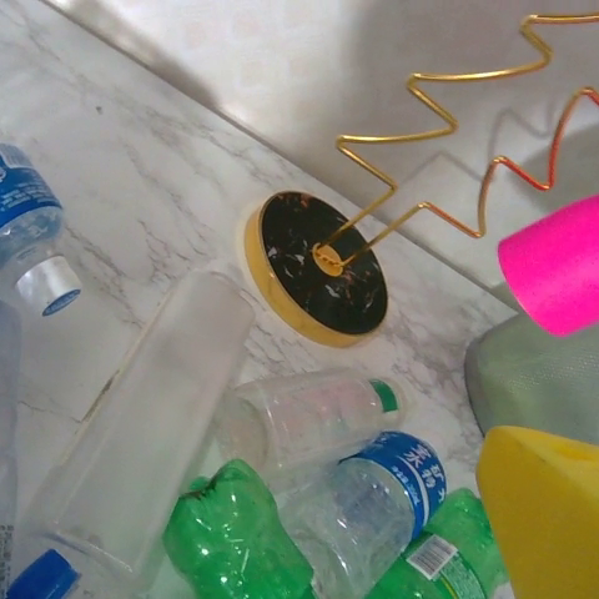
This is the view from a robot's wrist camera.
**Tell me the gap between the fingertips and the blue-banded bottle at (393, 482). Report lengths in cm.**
24.6 centimetres from the fingertips.

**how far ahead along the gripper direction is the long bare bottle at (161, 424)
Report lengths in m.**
I'd say 0.113 metres.

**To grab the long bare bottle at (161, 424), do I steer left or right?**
Left!

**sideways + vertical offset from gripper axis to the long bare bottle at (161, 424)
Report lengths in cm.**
Move the gripper 3.6 centimetres left and 10.4 centimetres down.

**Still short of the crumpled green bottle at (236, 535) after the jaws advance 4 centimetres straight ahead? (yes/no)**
Yes

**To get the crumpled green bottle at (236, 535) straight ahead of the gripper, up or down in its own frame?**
Move the gripper down.

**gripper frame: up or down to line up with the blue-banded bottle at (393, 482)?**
You'd move down.

